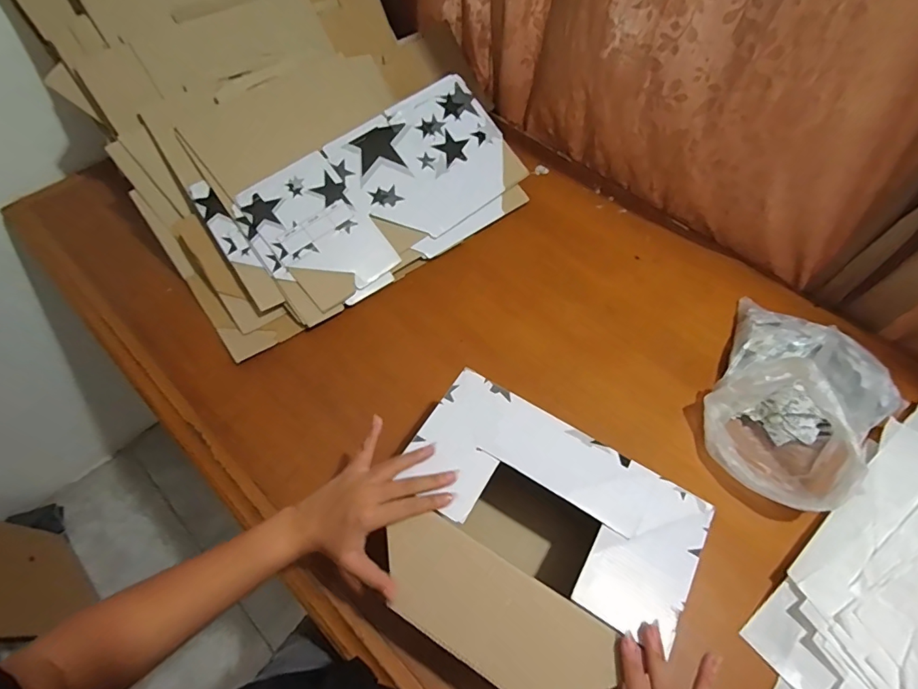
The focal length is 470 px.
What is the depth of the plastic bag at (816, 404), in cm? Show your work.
Endpoints: (731, 344), (904, 407)
Physical size ≈ 22.4 cm
Apparent size = √((904 − 731)² + (407 − 344)²) = 184 px
Depth = focal length × physical size ÷ apparent size = 470 × 22.4 ÷ 184 = 57.2 cm
